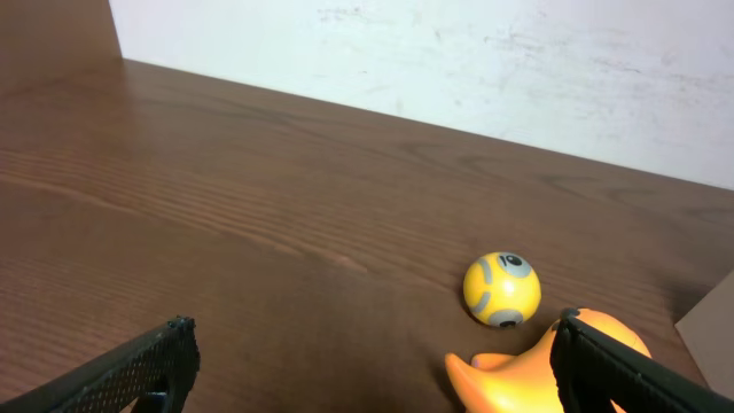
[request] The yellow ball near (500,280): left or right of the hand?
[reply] right
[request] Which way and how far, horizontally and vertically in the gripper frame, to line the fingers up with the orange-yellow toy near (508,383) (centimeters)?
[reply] 7.7 cm right and 10.4 cm down
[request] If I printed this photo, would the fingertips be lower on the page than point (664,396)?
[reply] no
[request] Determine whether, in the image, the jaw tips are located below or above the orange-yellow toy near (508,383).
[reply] above
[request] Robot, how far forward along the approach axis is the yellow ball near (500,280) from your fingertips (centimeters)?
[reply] approx. 15.1 cm
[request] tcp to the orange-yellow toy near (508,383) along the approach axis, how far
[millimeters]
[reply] approx. 69 mm
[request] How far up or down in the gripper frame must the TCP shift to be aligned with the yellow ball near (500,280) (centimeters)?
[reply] 9.7 cm down
